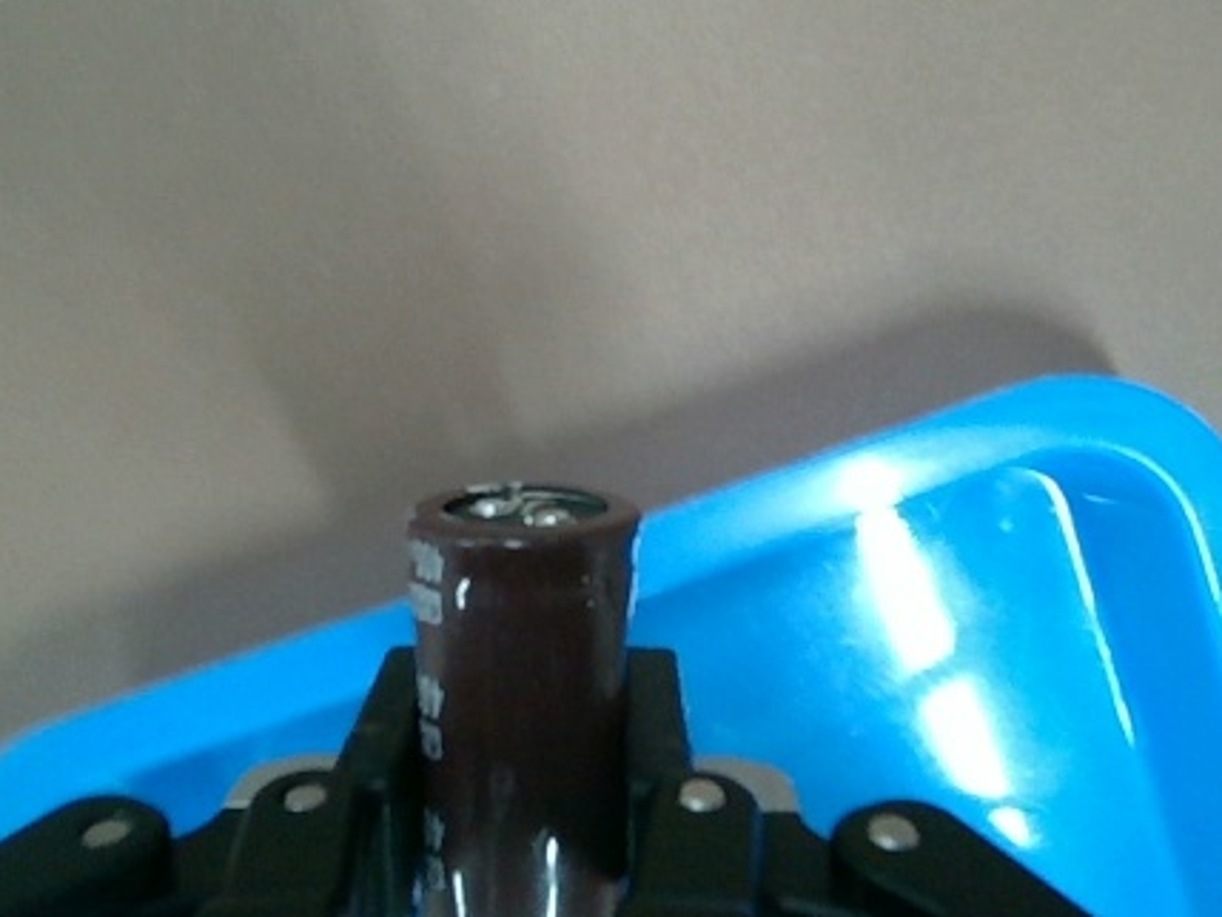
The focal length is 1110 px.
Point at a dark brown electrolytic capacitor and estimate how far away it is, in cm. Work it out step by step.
Position in the image: (522, 565)
Endpoints: (423, 744), (622, 744)
Span in pixels = 622 - 423 = 199 px
Actual span ≈ 2.5 cm
Distance from the camera = focal length × actual span / span in pixels = 1110 × 2.5 / 199 = 13.9 cm
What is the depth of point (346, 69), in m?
0.22
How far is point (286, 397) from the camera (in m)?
0.23
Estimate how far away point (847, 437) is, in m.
0.23
